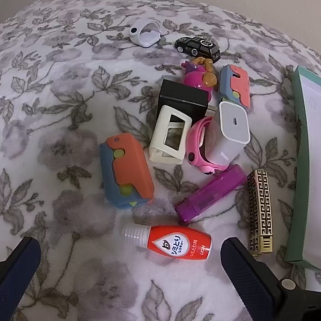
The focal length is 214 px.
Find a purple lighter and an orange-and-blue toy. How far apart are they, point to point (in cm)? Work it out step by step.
Purple lighter: at (210, 194), depth ~ 18.5 cm
Orange-and-blue toy: at (127, 173), depth ~ 18.9 cm
Gap in the image plane ~ 7.8 cm
Depth gap = 18.9 - 18.5 = 0.4 cm
Total distance = sqrt(gap in the image plane**2 + depth gap**2) = sqrt(7.8**2 + 0.4**2) = 7.8 cm
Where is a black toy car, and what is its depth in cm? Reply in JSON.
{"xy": [197, 45], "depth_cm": 25.6}
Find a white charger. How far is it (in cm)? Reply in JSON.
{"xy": [229, 131], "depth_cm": 15.3}
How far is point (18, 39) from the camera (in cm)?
37.2
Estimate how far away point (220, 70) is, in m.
0.24
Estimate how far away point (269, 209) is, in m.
0.16
